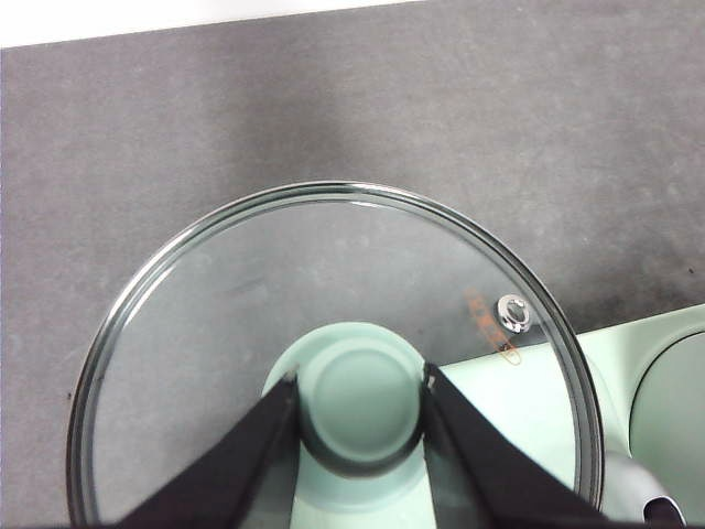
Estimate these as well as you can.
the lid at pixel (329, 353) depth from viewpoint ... 5 in
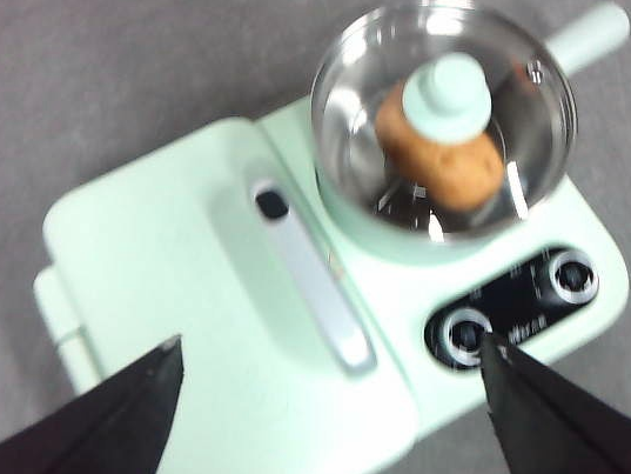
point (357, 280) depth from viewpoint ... 15 in
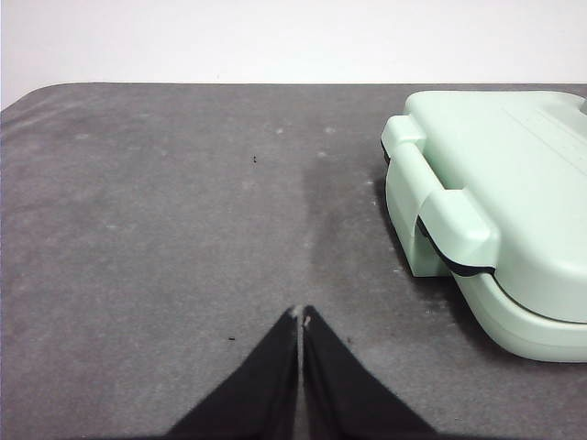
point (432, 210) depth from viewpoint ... 10 in
